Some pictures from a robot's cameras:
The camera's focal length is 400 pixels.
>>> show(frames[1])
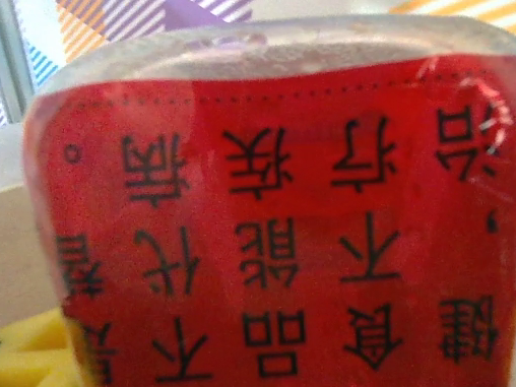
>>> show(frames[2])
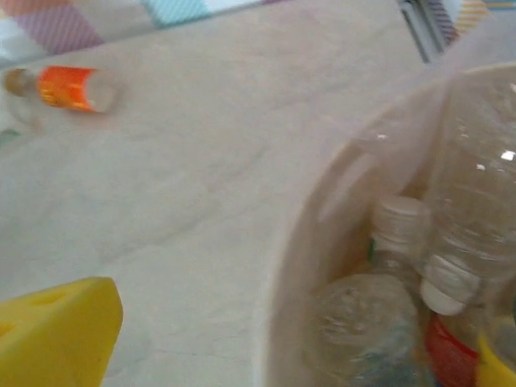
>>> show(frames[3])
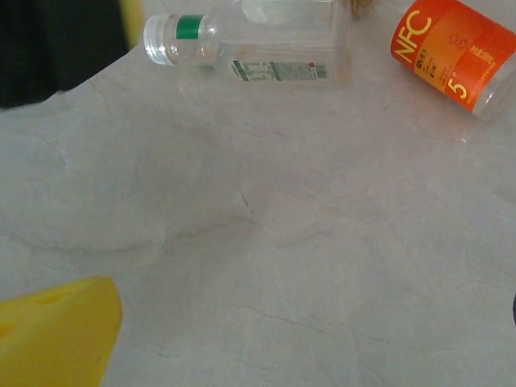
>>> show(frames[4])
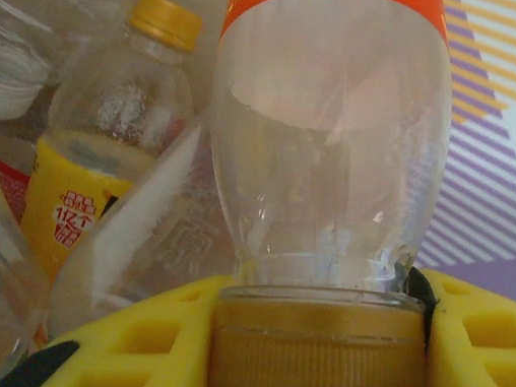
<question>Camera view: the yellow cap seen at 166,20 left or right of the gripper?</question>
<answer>left</answer>
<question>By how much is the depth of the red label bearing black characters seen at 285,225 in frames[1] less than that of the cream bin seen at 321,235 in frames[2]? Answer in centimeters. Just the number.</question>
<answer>16.3</answer>
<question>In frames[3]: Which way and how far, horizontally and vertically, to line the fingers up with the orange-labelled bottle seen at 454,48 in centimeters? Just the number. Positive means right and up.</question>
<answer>(9.1, 1.5)</answer>
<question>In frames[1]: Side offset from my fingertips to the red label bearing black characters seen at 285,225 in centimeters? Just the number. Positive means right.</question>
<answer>-0.5</answer>
